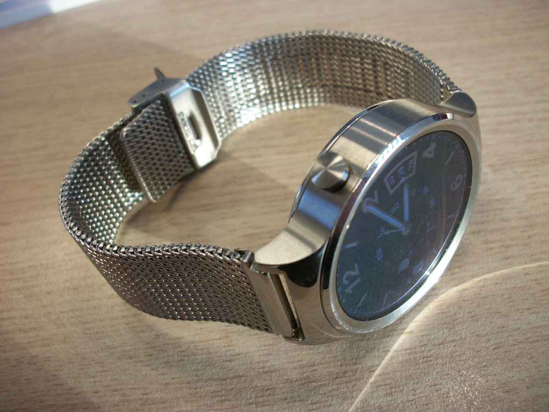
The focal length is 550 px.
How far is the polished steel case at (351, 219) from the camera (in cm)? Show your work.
Opposite edges: (458, 92), (294, 342)
True span ≈ 5.3 cm
Apparent span = √((458 - 294)² + (342 - 92)²) = 299 px
Depth = focal length · true span / apparent span = 550 · 5.3 / 299 = 9.7 cm
